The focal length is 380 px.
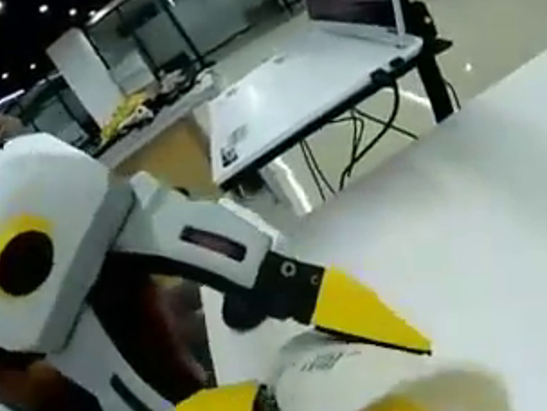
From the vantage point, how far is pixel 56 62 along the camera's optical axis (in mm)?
4181

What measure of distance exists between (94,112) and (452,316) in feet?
16.876

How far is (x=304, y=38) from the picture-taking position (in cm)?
62.8

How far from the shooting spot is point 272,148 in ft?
1.266

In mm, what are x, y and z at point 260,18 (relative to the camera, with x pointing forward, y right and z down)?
(5009, -221, -2690)

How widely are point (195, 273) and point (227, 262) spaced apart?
14 mm

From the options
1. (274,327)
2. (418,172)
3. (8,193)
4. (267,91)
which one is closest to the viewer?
(8,193)

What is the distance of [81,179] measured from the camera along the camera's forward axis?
11.1 centimetres

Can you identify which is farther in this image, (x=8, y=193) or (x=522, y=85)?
(x=522, y=85)

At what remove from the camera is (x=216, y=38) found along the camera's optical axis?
5.063 m

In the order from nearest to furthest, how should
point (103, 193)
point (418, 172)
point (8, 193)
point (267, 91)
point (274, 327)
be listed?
point (8, 193) → point (103, 193) → point (274, 327) → point (418, 172) → point (267, 91)

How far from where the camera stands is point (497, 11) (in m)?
2.424

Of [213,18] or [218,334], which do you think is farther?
[213,18]

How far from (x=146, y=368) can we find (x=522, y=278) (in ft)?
0.977

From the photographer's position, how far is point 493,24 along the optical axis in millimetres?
2286

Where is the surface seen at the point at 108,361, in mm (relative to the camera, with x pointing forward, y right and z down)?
(132, -66, 62)

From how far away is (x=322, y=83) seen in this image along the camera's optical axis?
0.416 m

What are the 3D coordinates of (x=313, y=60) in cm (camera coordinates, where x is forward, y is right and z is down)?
(50.3, 5.6, -20.4)

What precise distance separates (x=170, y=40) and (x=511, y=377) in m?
5.599

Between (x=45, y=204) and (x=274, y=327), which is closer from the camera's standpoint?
(x=45, y=204)

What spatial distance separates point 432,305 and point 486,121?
292mm

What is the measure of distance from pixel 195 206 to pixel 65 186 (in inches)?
2.02

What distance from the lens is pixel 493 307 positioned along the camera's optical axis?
0.271 metres
